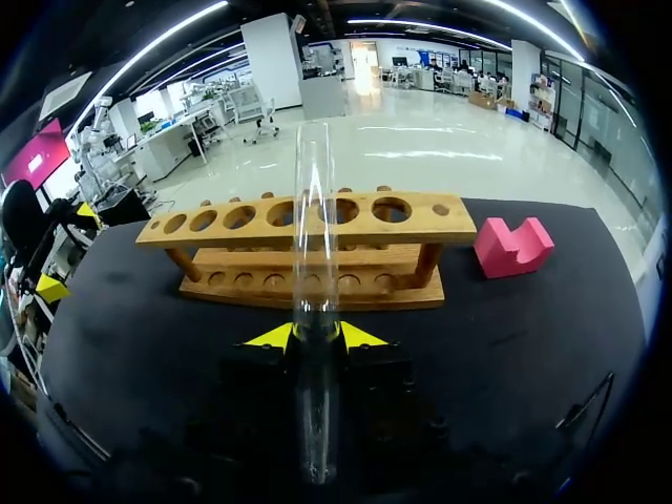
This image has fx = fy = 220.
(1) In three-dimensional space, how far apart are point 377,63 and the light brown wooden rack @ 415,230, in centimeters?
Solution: 646.4cm
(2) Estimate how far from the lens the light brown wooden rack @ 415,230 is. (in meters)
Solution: 0.102m
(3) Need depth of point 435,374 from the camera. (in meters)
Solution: 0.119m
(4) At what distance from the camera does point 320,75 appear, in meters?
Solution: 3.025m
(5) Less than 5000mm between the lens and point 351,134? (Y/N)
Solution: Y
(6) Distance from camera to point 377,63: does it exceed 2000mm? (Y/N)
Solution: Y
